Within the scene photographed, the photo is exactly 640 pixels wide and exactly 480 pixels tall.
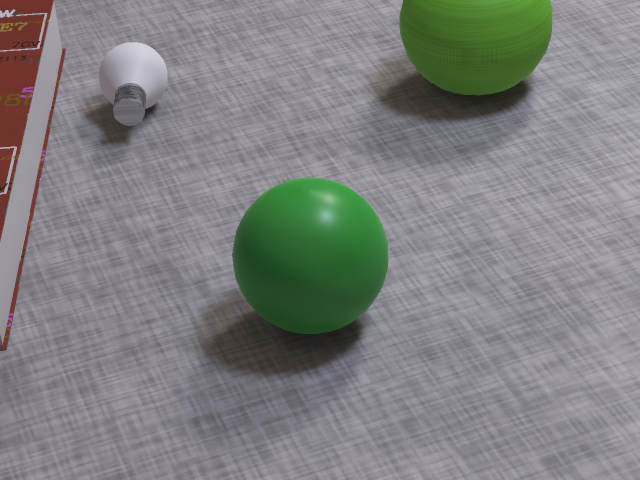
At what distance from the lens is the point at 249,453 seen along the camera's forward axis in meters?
0.56

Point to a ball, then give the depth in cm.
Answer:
(310, 255), 58.0 cm

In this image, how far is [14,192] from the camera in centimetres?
66.4

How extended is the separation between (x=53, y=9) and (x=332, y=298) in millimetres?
276

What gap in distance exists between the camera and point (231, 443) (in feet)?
1.87

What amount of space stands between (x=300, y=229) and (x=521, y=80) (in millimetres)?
195

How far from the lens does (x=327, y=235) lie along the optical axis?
0.58 meters

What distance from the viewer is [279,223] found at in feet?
1.92

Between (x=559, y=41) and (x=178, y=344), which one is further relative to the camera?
(x=559, y=41)

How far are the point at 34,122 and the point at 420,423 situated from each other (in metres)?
0.24

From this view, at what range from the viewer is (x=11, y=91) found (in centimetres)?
71.3

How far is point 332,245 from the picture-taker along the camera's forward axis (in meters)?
0.58

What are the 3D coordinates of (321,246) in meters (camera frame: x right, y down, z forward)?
(0.001, 0.002, 0.580)

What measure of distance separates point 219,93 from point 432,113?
0.10 metres

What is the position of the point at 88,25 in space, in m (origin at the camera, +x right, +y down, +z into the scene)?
(-0.115, -0.106, 0.831)

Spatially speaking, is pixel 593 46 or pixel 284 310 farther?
pixel 593 46

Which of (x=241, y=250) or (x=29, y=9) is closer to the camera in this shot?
(x=241, y=250)

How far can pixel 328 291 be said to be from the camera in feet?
1.91
